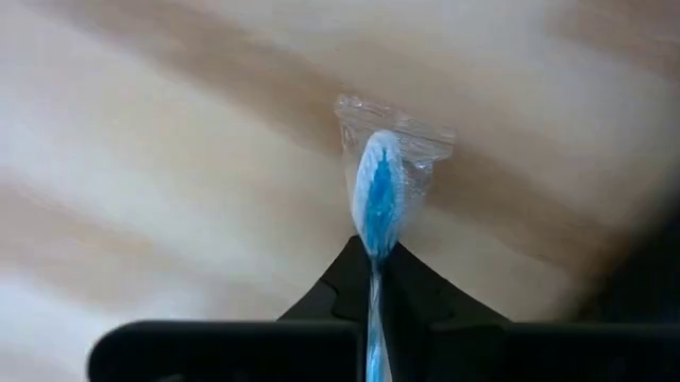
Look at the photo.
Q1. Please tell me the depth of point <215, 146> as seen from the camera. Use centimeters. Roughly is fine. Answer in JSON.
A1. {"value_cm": 10}

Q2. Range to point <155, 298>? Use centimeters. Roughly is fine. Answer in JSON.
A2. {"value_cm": 12}

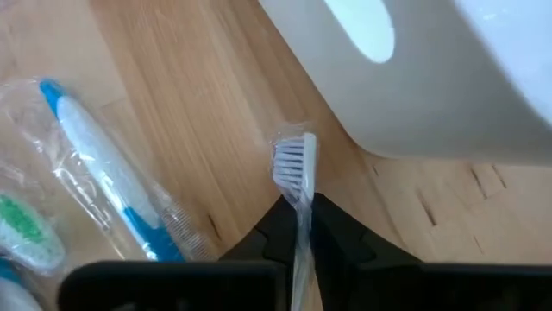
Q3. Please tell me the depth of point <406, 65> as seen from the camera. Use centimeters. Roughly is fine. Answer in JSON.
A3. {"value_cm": 5}

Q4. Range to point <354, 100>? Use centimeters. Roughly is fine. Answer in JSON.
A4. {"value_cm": 9}

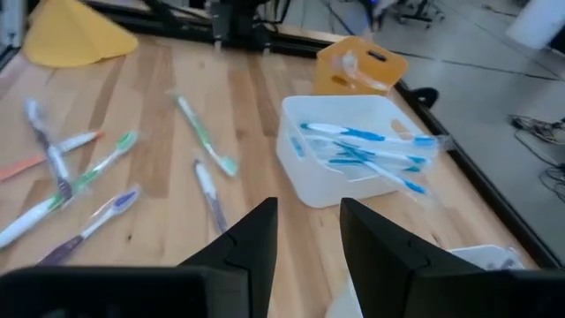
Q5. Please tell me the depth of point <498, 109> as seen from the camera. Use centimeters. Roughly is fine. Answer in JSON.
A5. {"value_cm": 308}

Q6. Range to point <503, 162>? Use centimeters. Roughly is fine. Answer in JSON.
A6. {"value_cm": 234}

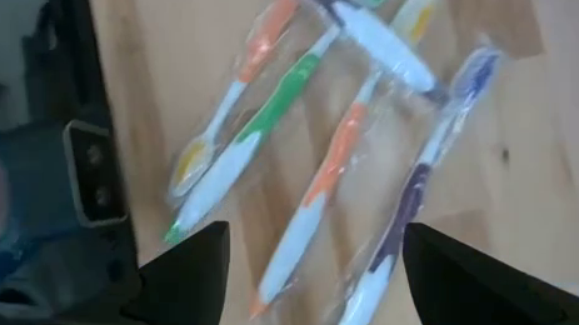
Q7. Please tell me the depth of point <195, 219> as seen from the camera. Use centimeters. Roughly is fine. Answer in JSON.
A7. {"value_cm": 20}

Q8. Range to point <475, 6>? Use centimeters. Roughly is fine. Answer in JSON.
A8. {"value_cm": 22}

